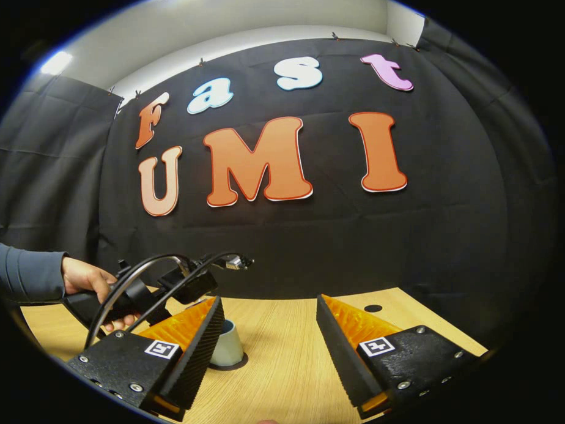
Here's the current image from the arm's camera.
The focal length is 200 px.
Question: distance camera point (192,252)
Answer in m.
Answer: 0.706 metres

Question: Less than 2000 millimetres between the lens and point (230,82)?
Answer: Yes

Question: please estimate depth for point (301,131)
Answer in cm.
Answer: 59.1 centimetres

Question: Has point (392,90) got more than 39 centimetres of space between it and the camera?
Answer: Yes

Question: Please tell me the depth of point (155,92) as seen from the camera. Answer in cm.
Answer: 81.4 centimetres

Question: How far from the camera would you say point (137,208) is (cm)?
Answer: 80.4 centimetres

